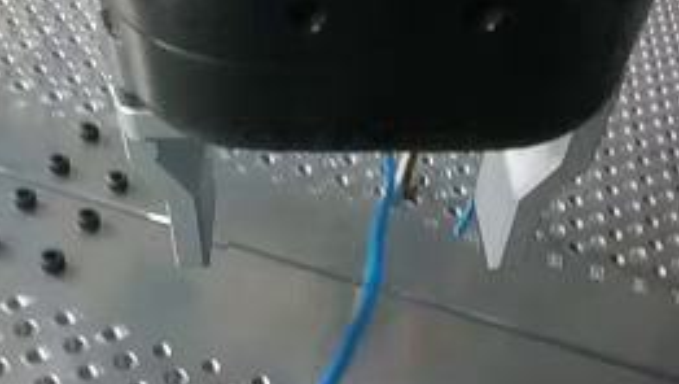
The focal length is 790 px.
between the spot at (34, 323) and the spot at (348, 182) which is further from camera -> The spot at (348, 182), I'd say.
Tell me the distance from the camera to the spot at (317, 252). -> Roughly 14.0 in from the viewpoint.
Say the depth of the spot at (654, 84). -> The depth is 22.1 in.
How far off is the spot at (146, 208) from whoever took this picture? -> About 14.0 in.
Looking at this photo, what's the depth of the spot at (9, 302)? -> Its depth is about 11.7 in.
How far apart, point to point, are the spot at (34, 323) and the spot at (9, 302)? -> About 0.6 in.
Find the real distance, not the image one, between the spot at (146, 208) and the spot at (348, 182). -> ~4.1 in
